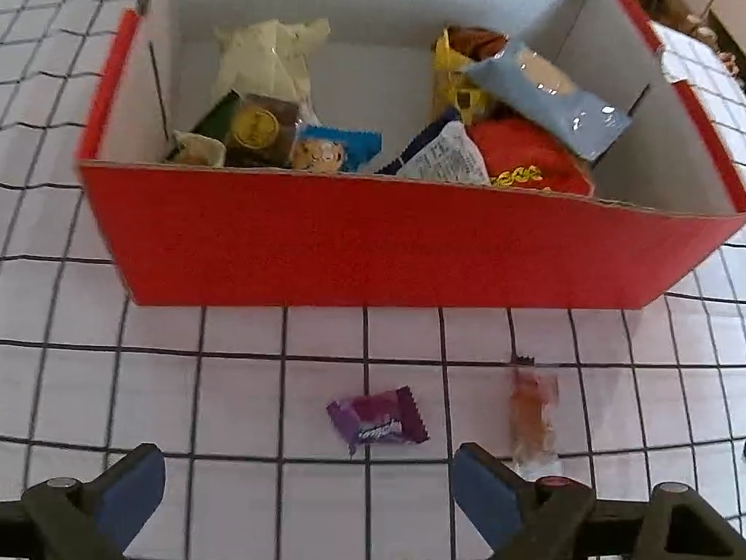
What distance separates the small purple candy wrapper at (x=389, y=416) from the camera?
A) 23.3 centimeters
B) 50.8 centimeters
A
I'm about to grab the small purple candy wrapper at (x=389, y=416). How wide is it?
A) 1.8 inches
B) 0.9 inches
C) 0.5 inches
B
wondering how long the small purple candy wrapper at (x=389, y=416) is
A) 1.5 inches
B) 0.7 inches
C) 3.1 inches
A
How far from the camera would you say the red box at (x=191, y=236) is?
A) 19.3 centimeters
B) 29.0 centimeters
A
